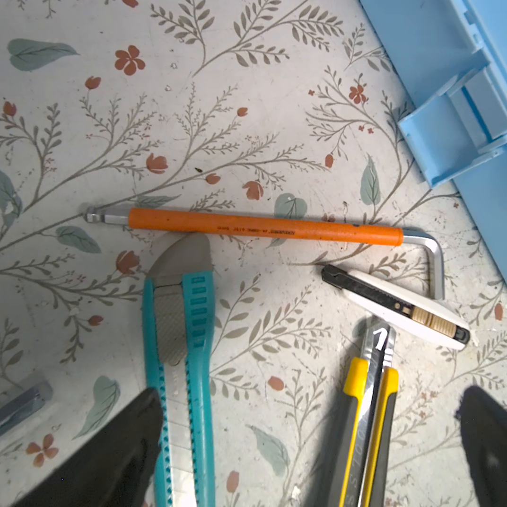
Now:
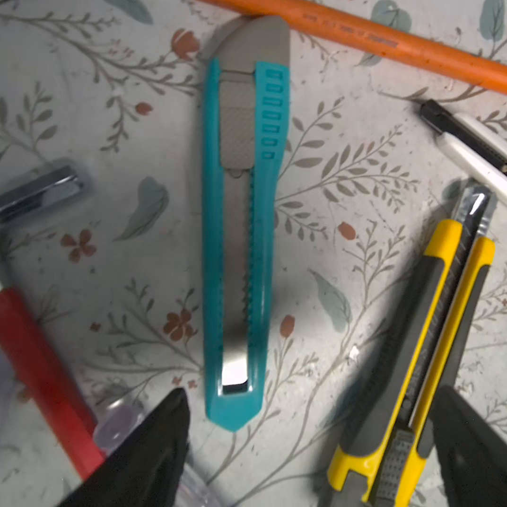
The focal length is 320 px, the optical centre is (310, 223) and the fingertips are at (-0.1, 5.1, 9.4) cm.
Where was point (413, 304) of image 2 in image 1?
[338, 440]
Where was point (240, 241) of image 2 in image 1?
[182, 419]
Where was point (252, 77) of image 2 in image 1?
[180, 287]
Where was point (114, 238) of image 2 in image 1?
[74, 436]
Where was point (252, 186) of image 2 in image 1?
[188, 372]
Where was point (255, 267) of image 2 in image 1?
[196, 441]
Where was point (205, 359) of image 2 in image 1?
out of view
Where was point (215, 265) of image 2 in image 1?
[161, 447]
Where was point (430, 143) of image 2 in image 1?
[336, 294]
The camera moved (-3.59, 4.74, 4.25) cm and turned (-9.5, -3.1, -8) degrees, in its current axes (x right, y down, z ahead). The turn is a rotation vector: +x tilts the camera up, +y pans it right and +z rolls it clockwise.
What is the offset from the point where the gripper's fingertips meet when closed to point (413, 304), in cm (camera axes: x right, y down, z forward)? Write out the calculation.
Same point in image 1: (338, 440)
Lens distortion: small
With the camera's turn undone = (338, 440) rotated by (9.5, 3.1, 8) degrees = (328, 373)
Shift in x = 328 - 413 = -85 px
Pixels from centre = 328 - 310 = 18 px
Depth = (focal length * move right - pixels from centre * move ahead) / shift = (320 * (-3.59) - 18 * 4.25) / (-85) = (-1148.8 - 76.5) / (-85) = -1225.3 / (-85) = 14.4 cm
Right of the camera ≈ 4.6 cm
Down from the camera ≈ 3.5 cm
From the fingertips = (right, down, depth) - fingertips = (4.6, 3.5, 14.4) - (-0.1, 5.1, 9.4) = (4.7, -1.6, 5.0) cm
Between the fingers? no
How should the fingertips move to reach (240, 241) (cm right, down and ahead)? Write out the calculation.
Same point in image 1: (182, 419)
Lens distortion: small, but non-square pixels can throw off triangulation
Estimated depth ≈ 13.2 cm
Right of the camera = (x - centre x) * depth / focal length = (240 - 310) * 13.2 / 320 = -2.9 cm
Down from the camera = (y - centre y) * depth / focal length = (241 - 223) * 13.2 / 320 = 0.7 cm
From the fingertips = (right, down, depth) - fingertips = (-2.9, 0.7, 13.2) - (-0.1, 5.1, 9.4) = (-2.8, -4.4, 3.8) cm
Between the fingers? no
